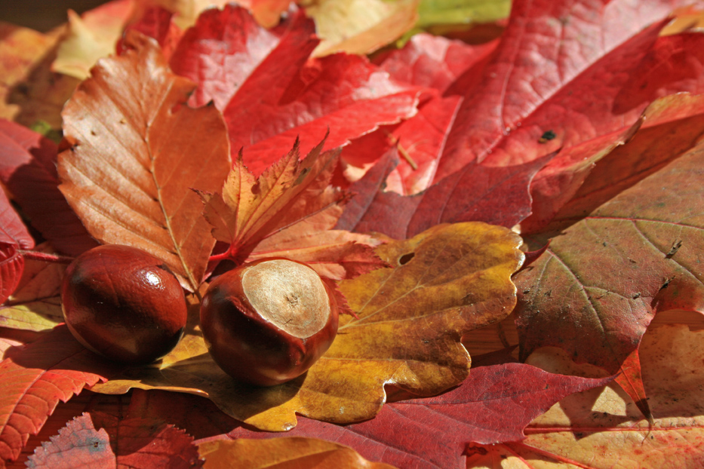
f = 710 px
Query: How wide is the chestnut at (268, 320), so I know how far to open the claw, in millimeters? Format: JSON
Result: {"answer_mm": 31}
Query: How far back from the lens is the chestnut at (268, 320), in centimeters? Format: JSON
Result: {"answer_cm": 15.8}
